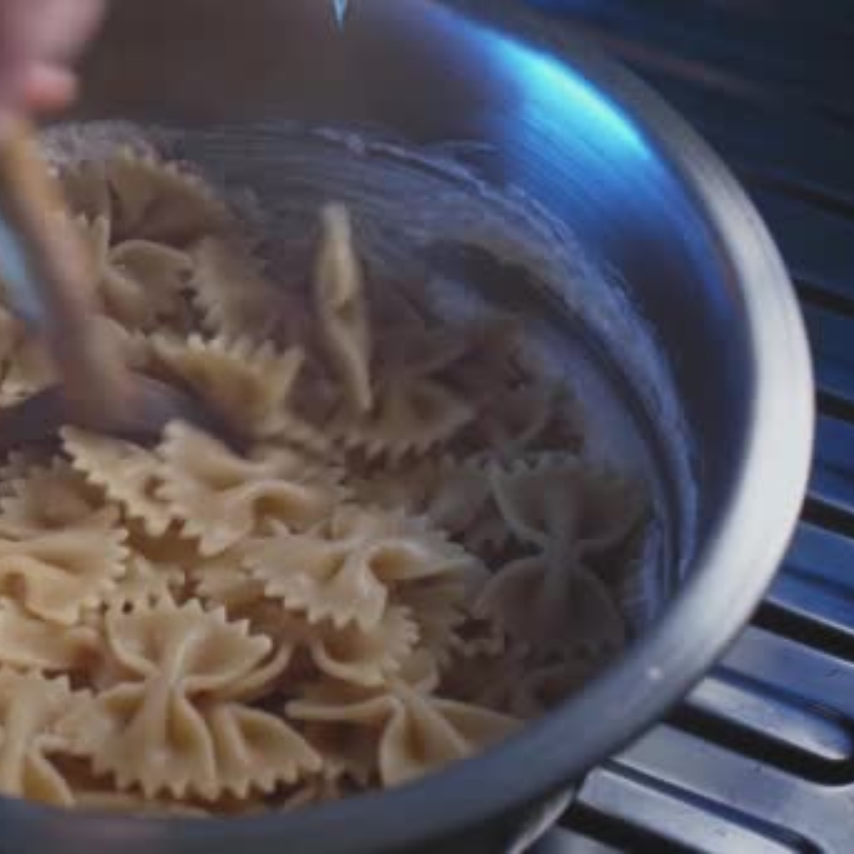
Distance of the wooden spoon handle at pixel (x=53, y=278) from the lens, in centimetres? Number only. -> 49.8
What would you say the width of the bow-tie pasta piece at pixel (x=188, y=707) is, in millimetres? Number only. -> 38
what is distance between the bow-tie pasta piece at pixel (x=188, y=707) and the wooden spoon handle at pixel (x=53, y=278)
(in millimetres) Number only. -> 91
